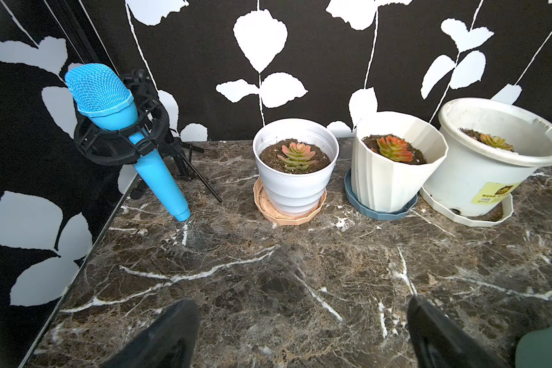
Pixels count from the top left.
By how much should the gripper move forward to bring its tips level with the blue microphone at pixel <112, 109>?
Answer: About 6.6 in.
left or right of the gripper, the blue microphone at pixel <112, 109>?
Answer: It's left for the blue microphone at pixel <112, 109>.
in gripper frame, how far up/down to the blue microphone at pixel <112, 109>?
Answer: You'd move 2.1 in up.
